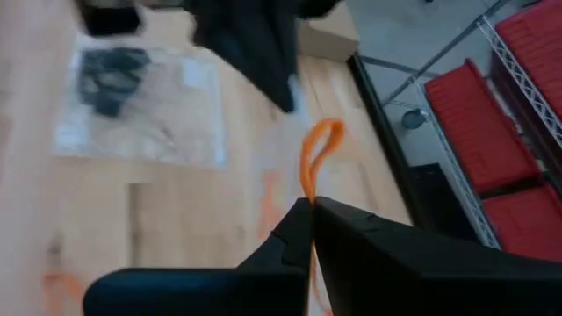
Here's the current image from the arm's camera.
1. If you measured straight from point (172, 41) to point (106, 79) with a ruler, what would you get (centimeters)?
My estimate is 10.4 centimeters.
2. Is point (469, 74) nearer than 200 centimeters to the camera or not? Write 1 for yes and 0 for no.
1
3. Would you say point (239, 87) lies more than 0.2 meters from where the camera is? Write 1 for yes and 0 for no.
1
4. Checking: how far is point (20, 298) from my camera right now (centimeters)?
Roughly 20.0 centimeters from the viewpoint.
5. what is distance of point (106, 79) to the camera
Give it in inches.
Looks like 11.9 inches.
